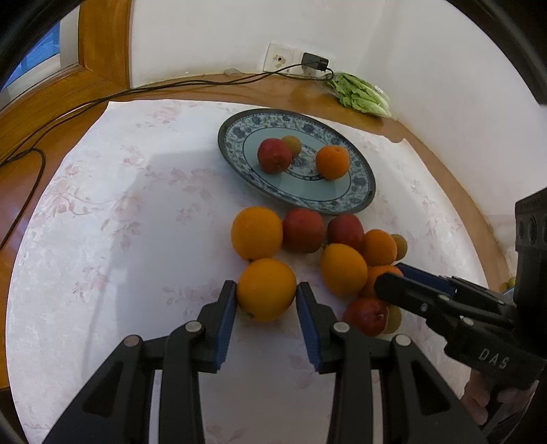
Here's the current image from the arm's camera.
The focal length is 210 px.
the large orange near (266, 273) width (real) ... 3.2 centimeters
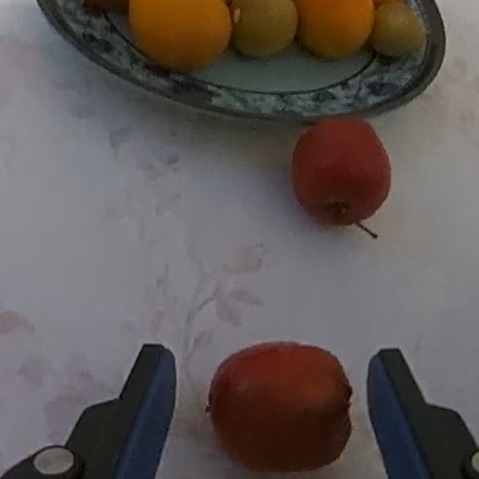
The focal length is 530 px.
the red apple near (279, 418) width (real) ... 3.2 centimeters
